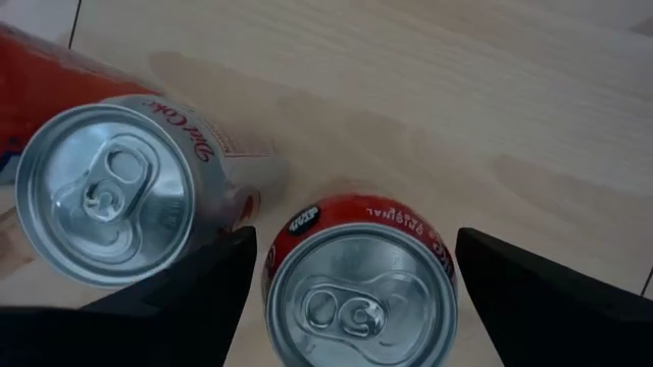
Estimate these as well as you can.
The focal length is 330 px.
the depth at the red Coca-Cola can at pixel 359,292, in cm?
roughly 9.3 cm

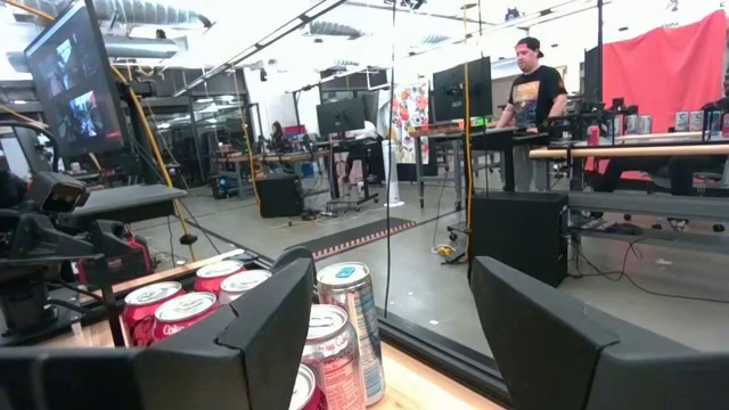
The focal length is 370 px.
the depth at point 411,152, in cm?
roughly 515.8 cm

